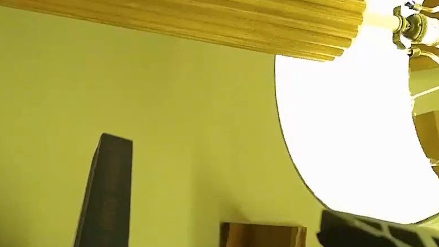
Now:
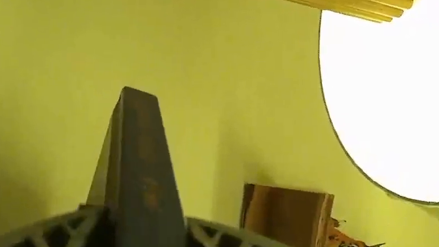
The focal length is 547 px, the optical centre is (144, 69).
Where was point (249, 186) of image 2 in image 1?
[225, 225]
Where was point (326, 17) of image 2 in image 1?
[279, 59]
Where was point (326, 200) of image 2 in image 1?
[299, 233]
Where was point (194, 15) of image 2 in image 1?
[159, 60]
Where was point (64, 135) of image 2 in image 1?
[38, 186]
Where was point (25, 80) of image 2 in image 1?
out of view
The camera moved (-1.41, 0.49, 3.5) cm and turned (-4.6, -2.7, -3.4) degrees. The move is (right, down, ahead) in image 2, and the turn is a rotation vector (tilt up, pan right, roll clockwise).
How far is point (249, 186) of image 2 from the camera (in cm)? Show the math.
In image 1: (225, 225)
Lens distortion: small
With the camera's turn undone = (225, 225) rotated by (4.6, 2.7, 3.4) degrees = (242, 185)
Parallax in x = 242 - 249 = -7 px, too small to triangulate
Estimated depth ~ 135.7 cm
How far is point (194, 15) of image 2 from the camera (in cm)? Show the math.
In image 1: (159, 60)
Lens distortion: small
With the camera's turn undone = (159, 60) rotated by (4.6, 2.7, 3.4) degrees = (187, 18)
Parallax in x = 187 - 194 = -7 px, too small to triangulate
Estimated depth ~ 138.4 cm
